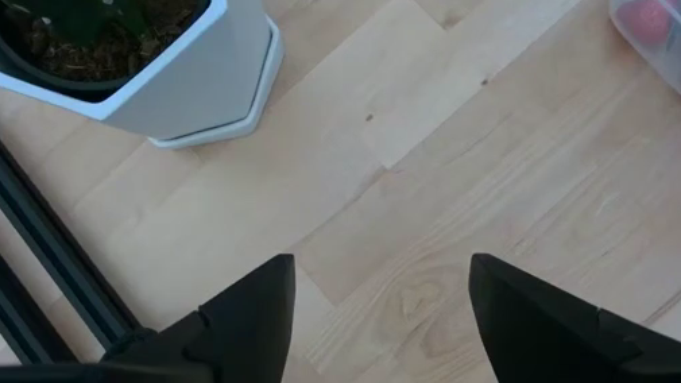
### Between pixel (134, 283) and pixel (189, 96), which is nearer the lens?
Pixel (189, 96).

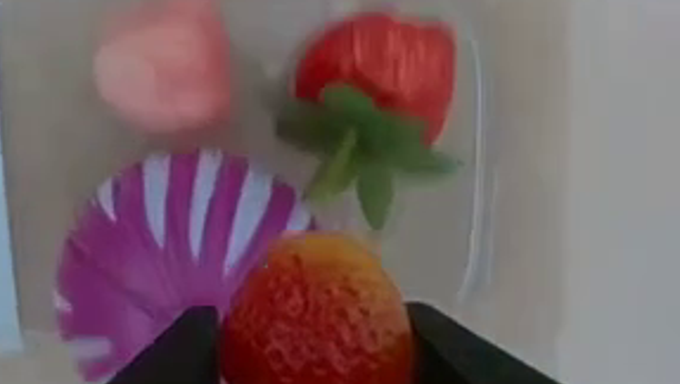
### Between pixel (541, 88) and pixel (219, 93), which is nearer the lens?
Pixel (219, 93).

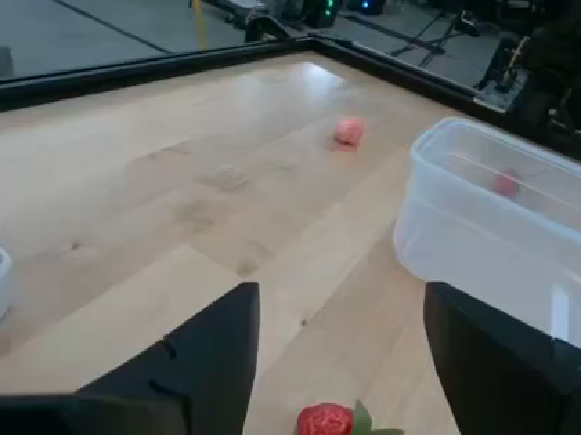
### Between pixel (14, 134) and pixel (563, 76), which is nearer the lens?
Pixel (14, 134).

